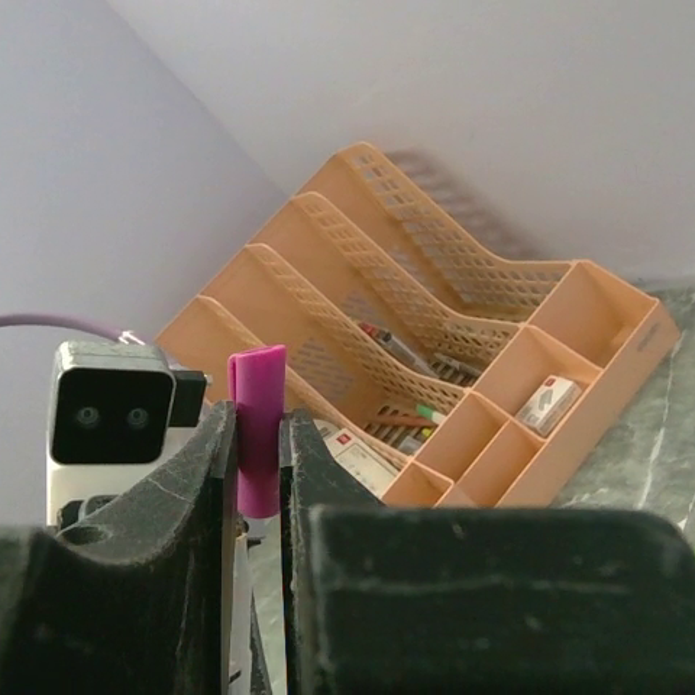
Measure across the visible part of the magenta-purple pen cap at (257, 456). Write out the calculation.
Physical size ≈ 4.0 cm
Edges: (257, 349), (257, 517)
Size in the image = 517 - 349 = 168 px
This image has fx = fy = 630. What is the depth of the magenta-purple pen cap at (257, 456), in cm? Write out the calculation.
Depth = focal length * physical size / size in the image = 630 * 4.0 / 168 = 15.0 cm
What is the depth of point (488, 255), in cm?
67.8
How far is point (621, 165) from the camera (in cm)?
56.9
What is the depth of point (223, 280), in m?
0.721
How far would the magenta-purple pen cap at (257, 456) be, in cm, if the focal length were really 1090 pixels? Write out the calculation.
Depth = focal length * physical size / size in the image = 1090 * 4.0 / 168 = 26.0 cm
